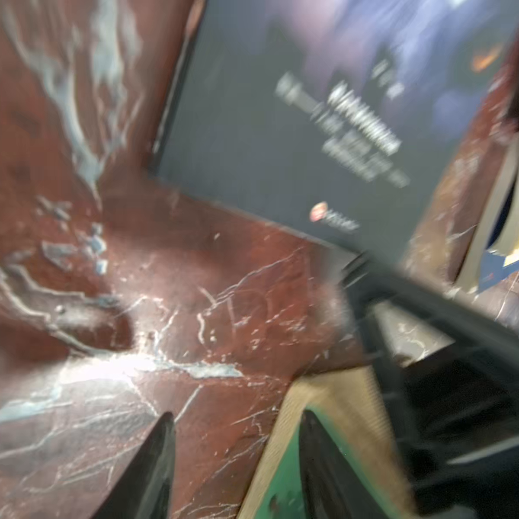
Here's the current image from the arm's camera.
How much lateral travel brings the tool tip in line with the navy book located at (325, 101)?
right by 30 mm

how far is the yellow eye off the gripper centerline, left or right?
right by 117 mm

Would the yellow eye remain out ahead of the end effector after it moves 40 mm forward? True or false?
true

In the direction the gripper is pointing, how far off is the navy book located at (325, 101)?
approximately 47 mm

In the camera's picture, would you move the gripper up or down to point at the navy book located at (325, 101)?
up

